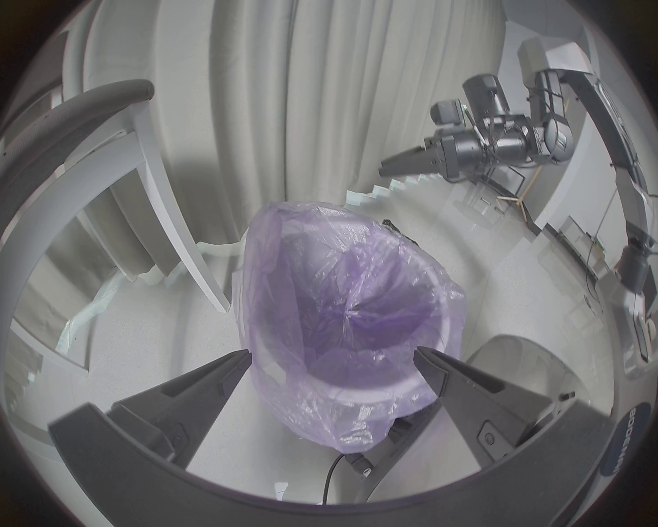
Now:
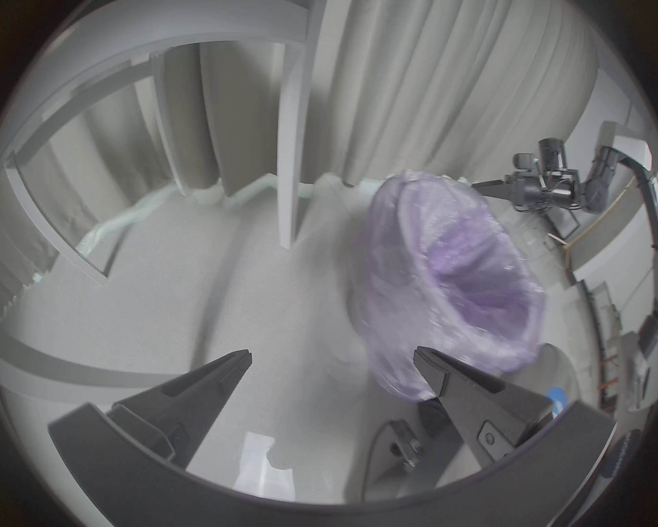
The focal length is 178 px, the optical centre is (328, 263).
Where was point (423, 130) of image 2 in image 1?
[330, 154]
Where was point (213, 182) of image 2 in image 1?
[152, 264]
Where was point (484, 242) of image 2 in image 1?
[388, 259]
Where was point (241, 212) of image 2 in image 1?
[181, 286]
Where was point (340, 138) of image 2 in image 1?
[250, 191]
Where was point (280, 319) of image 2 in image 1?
hidden
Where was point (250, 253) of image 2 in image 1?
[194, 325]
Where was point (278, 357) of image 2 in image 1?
[236, 414]
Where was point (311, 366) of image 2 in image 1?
[266, 416]
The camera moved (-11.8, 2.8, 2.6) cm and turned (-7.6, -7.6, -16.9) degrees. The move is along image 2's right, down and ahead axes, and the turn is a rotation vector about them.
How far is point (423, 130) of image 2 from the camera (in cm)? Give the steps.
Match in image 1: (330, 154)
Lens distortion: too large to triangulate
Depth ~ 45.8 cm
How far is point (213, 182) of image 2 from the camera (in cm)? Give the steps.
Match in image 1: (152, 264)
Lens distortion: too large to triangulate
Depth ~ 40.5 cm
